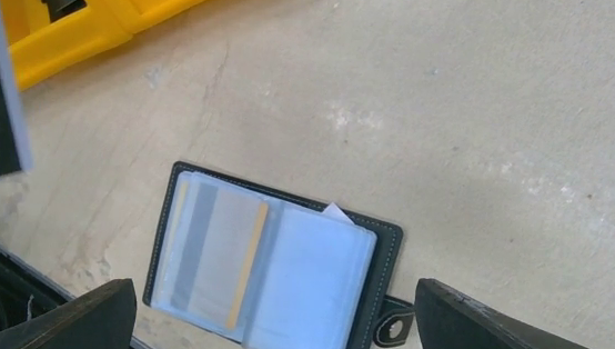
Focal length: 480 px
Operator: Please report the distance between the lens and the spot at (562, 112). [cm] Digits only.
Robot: 25.2
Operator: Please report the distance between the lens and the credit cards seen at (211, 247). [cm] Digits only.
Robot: 30.3
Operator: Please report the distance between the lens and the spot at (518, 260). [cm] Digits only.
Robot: 25.5
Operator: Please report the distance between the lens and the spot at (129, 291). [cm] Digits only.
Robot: 13.7
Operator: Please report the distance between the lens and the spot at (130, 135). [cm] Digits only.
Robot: 34.2
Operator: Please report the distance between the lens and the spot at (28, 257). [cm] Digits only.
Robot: 37.4
